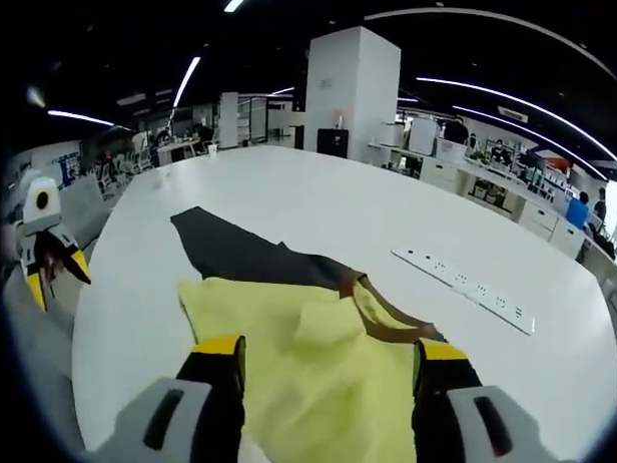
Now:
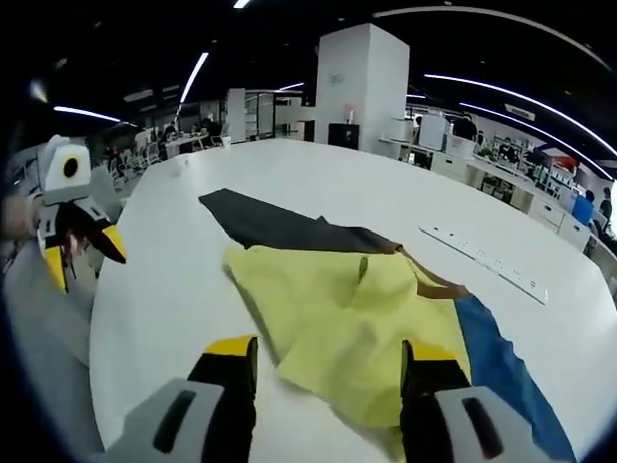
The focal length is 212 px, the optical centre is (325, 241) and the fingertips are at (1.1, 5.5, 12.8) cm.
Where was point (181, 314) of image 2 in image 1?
[140, 345]
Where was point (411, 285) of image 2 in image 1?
[358, 333]
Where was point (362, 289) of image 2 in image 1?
[299, 338]
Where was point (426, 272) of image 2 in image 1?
[389, 308]
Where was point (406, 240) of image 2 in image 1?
[374, 267]
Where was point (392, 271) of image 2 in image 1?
[334, 322]
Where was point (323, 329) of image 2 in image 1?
[260, 376]
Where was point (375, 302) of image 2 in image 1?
[314, 353]
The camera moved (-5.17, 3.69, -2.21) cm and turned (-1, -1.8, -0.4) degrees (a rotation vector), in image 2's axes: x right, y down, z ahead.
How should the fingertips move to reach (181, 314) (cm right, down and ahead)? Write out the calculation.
Match in image 1: (140, 345)
Lens distortion: too large to triangulate
Estimated depth ≈ 18.6 cm
Right of the camera ≈ -16.0 cm
Down from the camera ≈ 8.1 cm
Offset = (right, down, depth) − fingertips = (-16.0, 8.1, 18.6) − (1.1, 5.5, 12.8) = (-17.1, 2.6, 5.8) cm
Between the fingers? no
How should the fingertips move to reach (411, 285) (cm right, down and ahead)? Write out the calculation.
Match in image 1: (358, 333)
Lens distortion: too large to triangulate
Estimated depth ≈ 19.6 cm
Right of the camera ≈ 8.5 cm
Down from the camera ≈ 4.4 cm
Offset = (right, down, depth) − fingertips = (8.5, 4.4, 19.6) − (1.1, 5.5, 12.8) = (7.4, -1.1, 6.8) cm
Between the fingers? no
